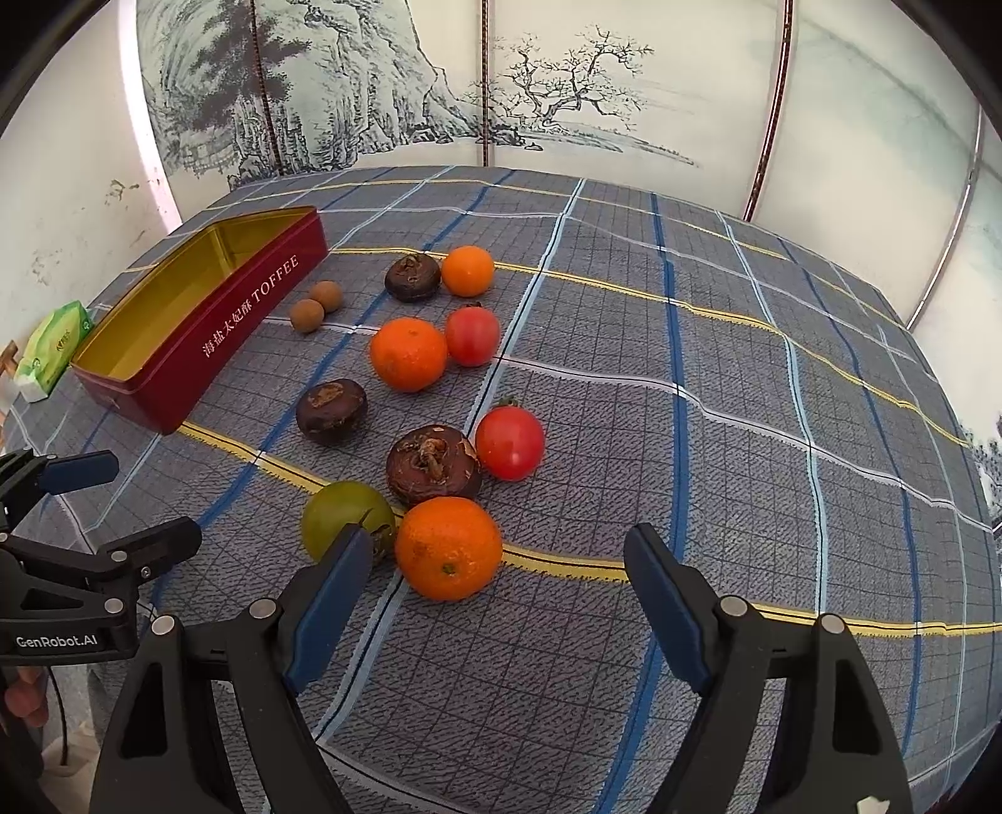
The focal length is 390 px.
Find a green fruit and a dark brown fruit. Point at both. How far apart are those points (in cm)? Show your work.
Green fruit: at (339, 504), depth ≈ 13.2 cm
Dark brown fruit: at (433, 462), depth ≈ 15.0 cm
Gap across the image ≈ 3.6 cm
Depth gap = 15.0 − 13.2 = 1.8 cm
Straight-line distance = √(gap across the image² + depth gap²) = √(3.6² + 1.8²) = 4.0 cm
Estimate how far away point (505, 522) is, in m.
0.162
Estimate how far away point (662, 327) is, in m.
0.244
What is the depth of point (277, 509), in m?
0.162
